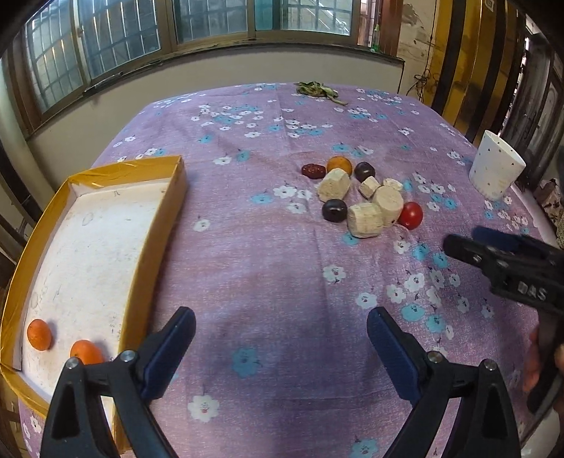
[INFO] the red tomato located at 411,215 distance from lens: 212 millimetres
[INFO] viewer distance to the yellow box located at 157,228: 184 millimetres
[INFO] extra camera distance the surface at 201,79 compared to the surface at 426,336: 841 millimetres
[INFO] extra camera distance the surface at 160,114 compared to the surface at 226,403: 314 millimetres
